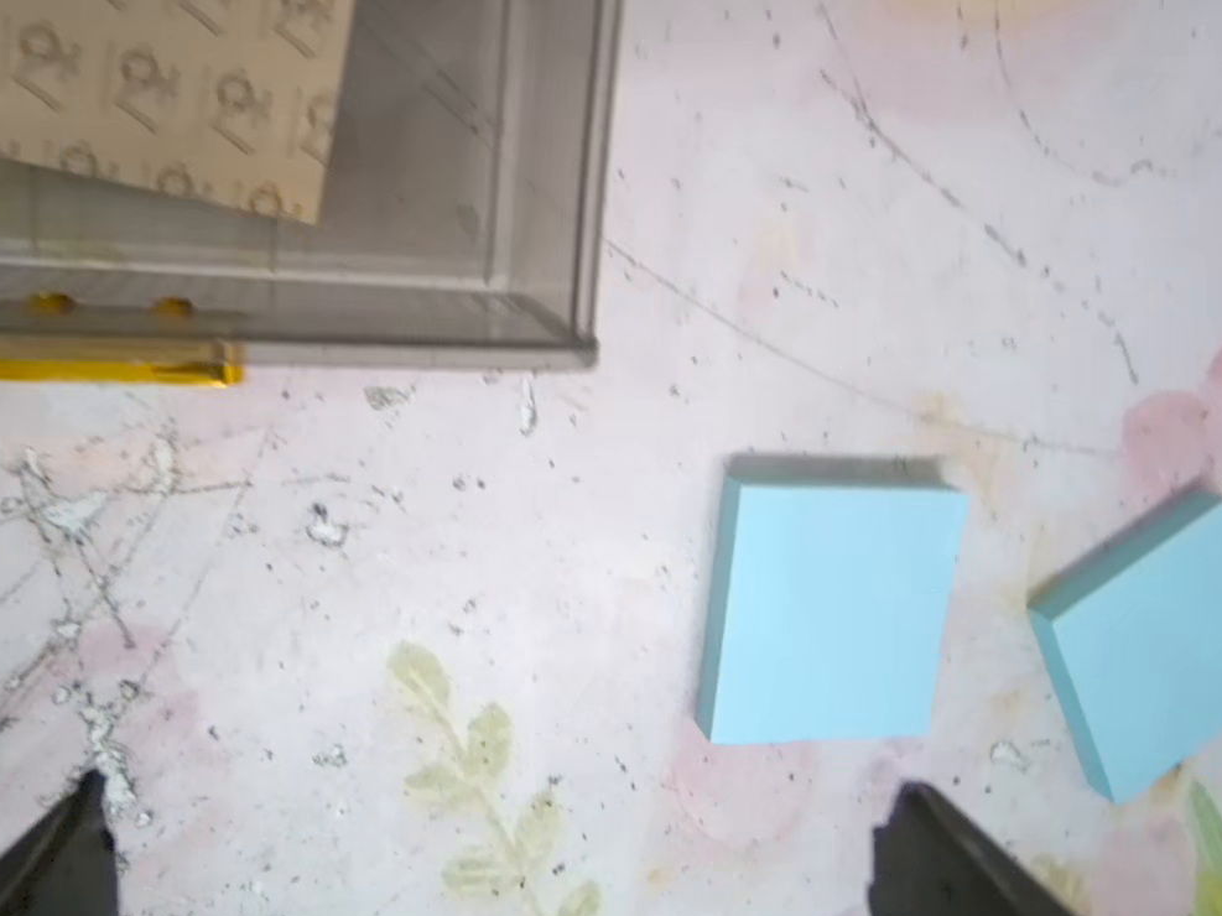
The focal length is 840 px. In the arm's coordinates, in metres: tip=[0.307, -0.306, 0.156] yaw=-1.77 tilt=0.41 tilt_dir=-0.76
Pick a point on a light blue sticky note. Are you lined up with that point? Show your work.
Light blue sticky note: at (1154, 636)
Spot straight below the gripper: (387, 494)
Error right in the picture ~ 0.258 m
Error up in the picture ~ -0.061 m
Picture right, in the arm's axes = (cos(yaw), sin(yaw)) = (cos(-1.77), sin(-1.77)) = (-0.198, -0.980)
Picture up, in the arm's axes = (-sin(yaw), cos(yaw)) = (0.980, -0.198)
Move = error right * picture right + error up * picture up = 0.258 * (-0.198, -0.980) + (-0.061) * (0.980, -0.198) = (-0.111, -0.241) m
Target = tip + move = (0.307, -0.306) + (-0.111, -0.241) = (0.196, -0.547) m
Length of the move = sqrt((-0.111)**2 + (-0.241)**2) = 0.265 m
Lined up (within 0.02 m)? 0.265 >= 0.02, so no
